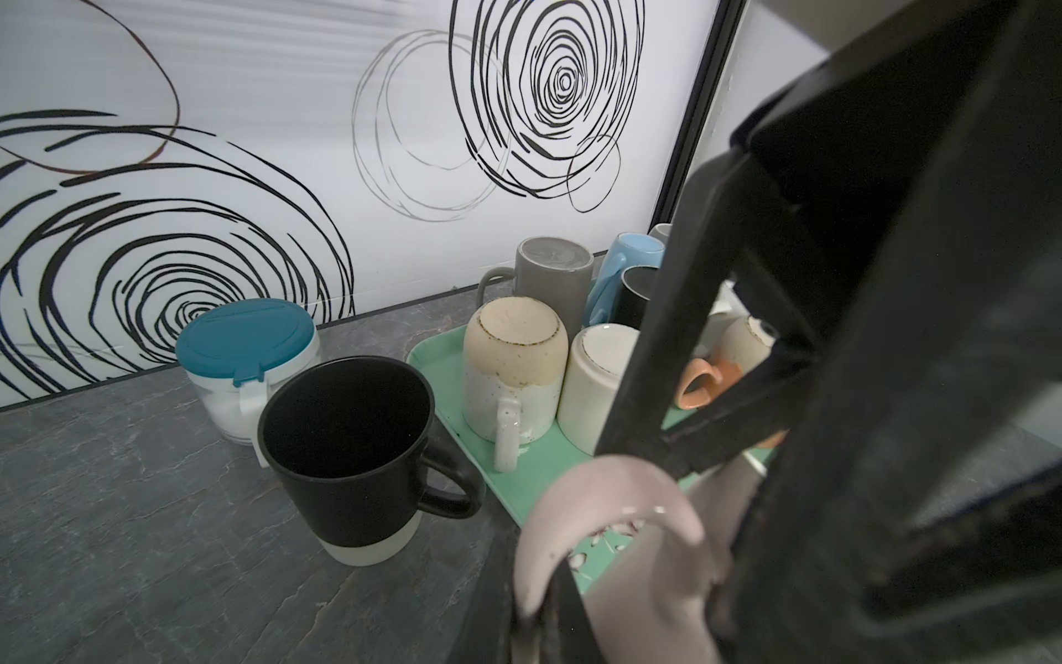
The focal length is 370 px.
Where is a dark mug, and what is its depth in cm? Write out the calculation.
Pixel: (344, 423)
Edge pixels: (316, 366), (411, 536)
Span in the image = sqrt((411 - 316)**2 + (536 - 366)**2) = 195 px
Actual span ~ 12.4 cm
Distance = focal length * actual span / span in the image = 370 * 12.4 / 195 = 23.5 cm
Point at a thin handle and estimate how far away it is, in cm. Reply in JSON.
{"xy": [499, 273], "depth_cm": 38.3}
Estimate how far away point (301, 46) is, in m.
0.33
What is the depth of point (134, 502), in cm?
25.3
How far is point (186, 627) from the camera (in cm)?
20.6
